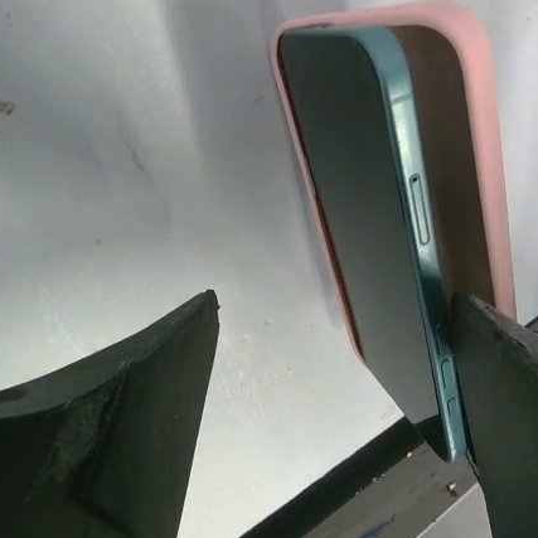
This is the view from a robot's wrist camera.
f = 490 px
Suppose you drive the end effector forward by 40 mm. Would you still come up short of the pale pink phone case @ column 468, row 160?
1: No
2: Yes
1

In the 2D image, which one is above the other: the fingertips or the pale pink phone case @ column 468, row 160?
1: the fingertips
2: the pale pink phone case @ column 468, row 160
2

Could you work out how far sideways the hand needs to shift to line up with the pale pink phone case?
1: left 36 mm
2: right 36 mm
2

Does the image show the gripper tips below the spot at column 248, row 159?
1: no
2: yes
2

